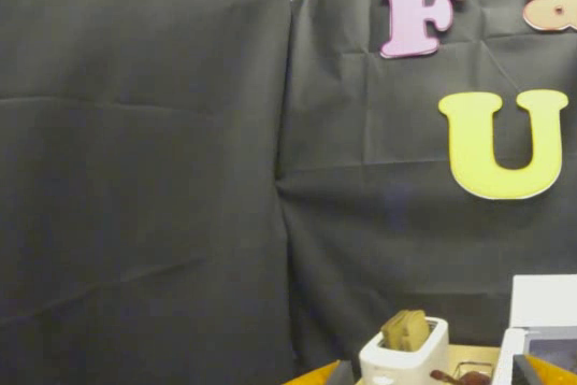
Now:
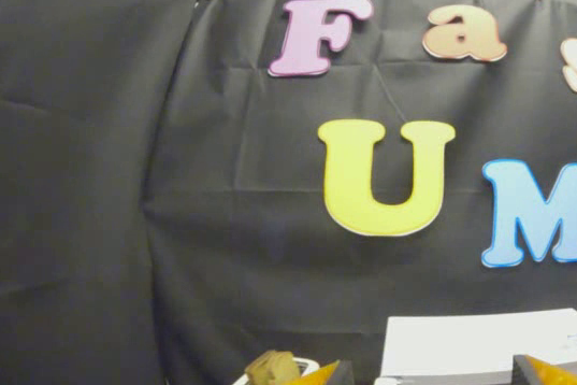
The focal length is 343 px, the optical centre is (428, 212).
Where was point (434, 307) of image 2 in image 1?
[557, 265]
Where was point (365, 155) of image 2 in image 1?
[486, 124]
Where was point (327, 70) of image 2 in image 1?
[437, 49]
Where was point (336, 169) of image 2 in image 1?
[459, 139]
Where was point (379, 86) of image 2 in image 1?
[490, 60]
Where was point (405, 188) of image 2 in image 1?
[526, 153]
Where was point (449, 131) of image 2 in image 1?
[562, 98]
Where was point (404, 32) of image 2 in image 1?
[503, 8]
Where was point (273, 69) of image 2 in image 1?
[385, 51]
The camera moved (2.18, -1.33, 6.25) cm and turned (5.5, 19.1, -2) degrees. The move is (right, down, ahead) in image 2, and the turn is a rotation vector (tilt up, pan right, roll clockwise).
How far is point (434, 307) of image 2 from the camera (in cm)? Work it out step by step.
In image 1: (557, 265)
Lens distortion: too large to triangulate
Estimated depth ≈ 86.1 cm
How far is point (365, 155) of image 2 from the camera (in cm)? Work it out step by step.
In image 1: (486, 124)
Lens distortion: too large to triangulate
Estimated depth ≈ 86.0 cm
